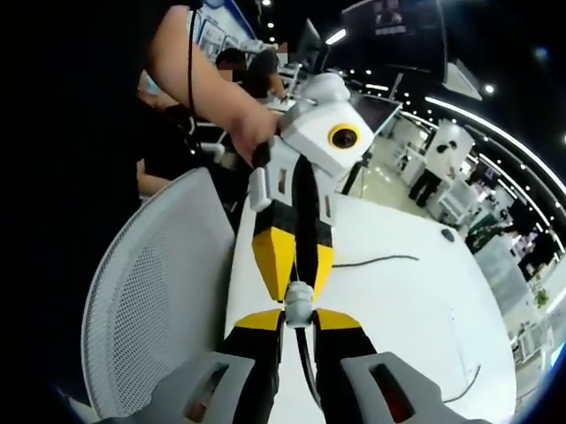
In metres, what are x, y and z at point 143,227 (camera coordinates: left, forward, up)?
(0.176, 0.172, -0.010)

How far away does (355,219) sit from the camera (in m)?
0.556

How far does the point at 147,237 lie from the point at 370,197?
276.6 centimetres

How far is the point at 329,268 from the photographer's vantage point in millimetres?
146

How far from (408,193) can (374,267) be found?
3537mm

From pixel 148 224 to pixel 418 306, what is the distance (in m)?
0.571

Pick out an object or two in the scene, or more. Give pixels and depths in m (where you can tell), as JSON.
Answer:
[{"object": "gland", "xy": [299, 301], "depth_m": 0.111}, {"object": "mesh chair", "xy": [151, 292]}, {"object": "black cable", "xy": [306, 359]}]

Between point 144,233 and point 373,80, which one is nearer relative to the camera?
point 144,233

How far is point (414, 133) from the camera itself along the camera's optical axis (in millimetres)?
4161

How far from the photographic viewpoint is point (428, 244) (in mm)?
590

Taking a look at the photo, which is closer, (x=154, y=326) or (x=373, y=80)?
(x=154, y=326)

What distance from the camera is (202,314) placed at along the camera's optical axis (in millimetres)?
239

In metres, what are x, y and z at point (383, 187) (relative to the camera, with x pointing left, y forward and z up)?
(-1.619, 2.977, 0.553)

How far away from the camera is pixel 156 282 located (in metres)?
0.178

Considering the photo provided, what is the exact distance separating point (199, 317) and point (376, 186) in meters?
3.194

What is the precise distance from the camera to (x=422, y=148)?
3.987m

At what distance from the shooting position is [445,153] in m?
2.197

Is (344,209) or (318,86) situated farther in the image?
(344,209)
